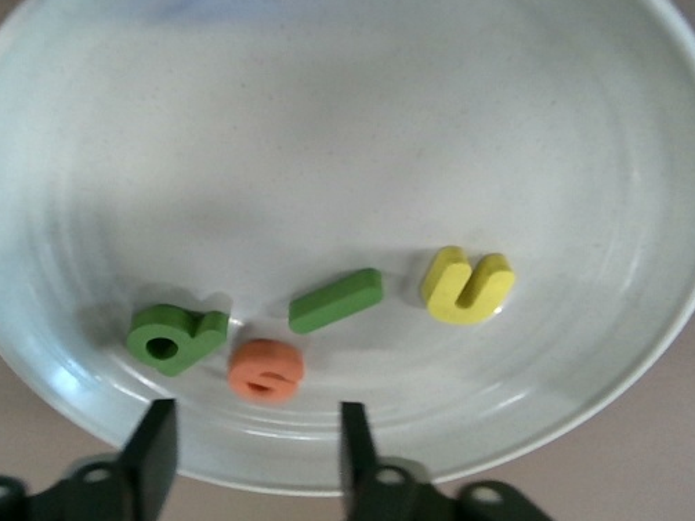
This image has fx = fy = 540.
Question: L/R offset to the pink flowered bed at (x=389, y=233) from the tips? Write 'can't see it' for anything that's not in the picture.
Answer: can't see it

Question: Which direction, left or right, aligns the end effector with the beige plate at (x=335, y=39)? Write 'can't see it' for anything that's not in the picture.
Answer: right

